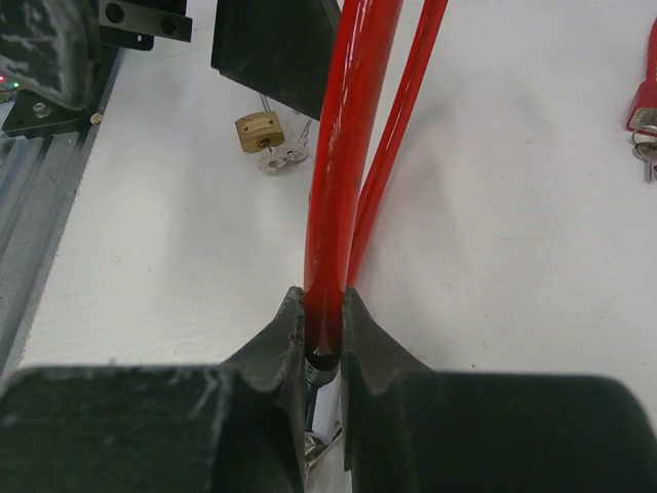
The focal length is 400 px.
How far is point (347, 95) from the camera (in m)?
0.087
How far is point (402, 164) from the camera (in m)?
0.256
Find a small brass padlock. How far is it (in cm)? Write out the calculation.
Pixel: (260, 131)
Opposite edges: (239, 137), (280, 125)
Size in the image = √((280 − 239)² + (137 − 125)²) = 43 px
Physical size ≈ 2.8 cm
Distance from the camera = focal length × physical size ÷ size in the image = 400 × 2.8 ÷ 43 = 26.0 cm
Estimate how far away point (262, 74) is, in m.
0.141
